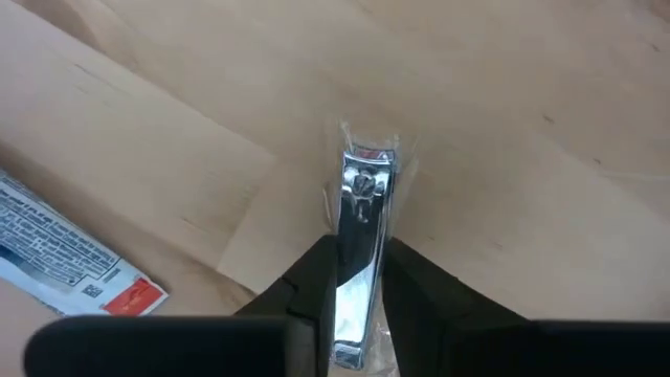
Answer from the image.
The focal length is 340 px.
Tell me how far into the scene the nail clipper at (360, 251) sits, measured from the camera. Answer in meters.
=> That's 0.102 m.
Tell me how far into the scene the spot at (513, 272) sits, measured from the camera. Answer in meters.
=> That's 0.109 m.
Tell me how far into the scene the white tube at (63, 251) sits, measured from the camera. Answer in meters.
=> That's 0.106 m.
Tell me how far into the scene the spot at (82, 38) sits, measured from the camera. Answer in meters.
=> That's 0.094 m.
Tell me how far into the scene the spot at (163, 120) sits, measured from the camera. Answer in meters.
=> That's 0.100 m.
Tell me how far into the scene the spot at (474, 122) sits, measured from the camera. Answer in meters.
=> That's 0.096 m.
